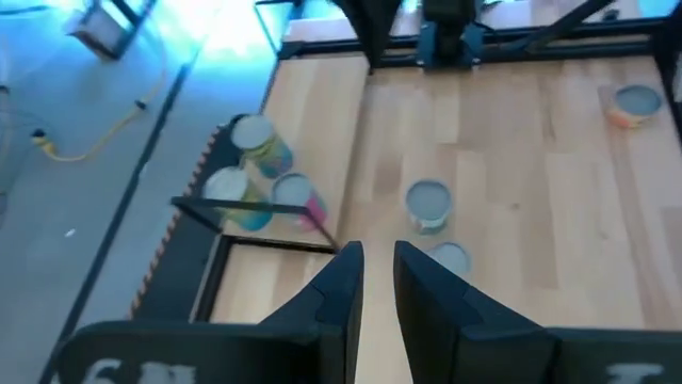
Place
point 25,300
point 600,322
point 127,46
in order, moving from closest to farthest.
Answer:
point 600,322
point 25,300
point 127,46

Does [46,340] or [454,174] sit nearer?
[454,174]

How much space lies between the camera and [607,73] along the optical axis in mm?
614

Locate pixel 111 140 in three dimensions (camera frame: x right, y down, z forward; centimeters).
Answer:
(-146.8, -34.8, 215.2)

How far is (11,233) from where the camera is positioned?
197.2 cm

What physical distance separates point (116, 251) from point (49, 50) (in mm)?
2190

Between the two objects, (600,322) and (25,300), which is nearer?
(600,322)

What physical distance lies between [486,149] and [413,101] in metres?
0.172

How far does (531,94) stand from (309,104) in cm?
41.4

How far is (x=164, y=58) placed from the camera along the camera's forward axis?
242.8 cm

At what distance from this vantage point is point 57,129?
2.302m

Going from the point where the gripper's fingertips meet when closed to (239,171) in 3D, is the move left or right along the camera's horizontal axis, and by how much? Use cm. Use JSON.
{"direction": "left", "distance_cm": 16.7}

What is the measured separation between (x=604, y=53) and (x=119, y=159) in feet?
7.615

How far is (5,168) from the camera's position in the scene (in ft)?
7.326

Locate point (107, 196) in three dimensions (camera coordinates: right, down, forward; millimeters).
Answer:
(-1349, 7, 1943)

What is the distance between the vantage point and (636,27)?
621mm

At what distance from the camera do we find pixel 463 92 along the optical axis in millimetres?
663

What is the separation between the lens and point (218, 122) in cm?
202.6

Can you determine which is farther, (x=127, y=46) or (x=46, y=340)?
(x=127, y=46)

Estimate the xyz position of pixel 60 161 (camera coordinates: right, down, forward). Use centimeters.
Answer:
(-179.8, -21.5, 215.6)

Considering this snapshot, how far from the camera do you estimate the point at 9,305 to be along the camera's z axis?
1.747 metres

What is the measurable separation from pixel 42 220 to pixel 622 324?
2597 mm

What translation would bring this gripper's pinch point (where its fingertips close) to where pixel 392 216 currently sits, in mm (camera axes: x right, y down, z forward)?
(72, 15, 472)

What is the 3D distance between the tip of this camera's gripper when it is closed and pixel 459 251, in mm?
405

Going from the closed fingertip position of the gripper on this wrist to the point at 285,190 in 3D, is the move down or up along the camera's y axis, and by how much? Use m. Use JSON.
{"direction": "up", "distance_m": 0.027}

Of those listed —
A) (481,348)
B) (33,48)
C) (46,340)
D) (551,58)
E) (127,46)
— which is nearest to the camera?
(481,348)

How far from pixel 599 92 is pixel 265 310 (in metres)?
0.685
